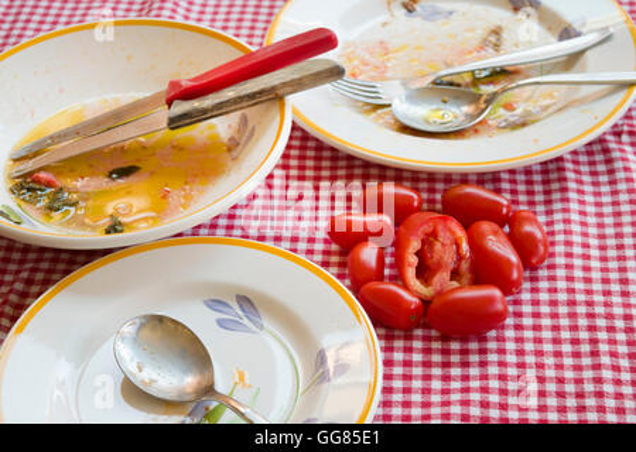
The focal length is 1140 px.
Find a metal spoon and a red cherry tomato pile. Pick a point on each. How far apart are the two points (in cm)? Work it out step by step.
Metal spoon: at (171, 363), depth ≈ 61.4 cm
Red cherry tomato pile: at (438, 257), depth ≈ 67.2 cm
Difference across the image ≈ 16.1 cm
Depth difference = 67.2 - 61.4 = 5.8 cm
Total distance = √(difference across the image² + depth difference²) = √(16.1² + 5.8²) = 17.1 cm
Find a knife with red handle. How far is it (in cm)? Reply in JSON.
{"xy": [197, 85], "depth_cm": 70.6}
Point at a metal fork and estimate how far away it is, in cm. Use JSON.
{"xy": [481, 65], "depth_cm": 79.4}
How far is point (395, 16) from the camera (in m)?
0.866
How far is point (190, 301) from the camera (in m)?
0.653
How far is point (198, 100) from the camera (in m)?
0.697
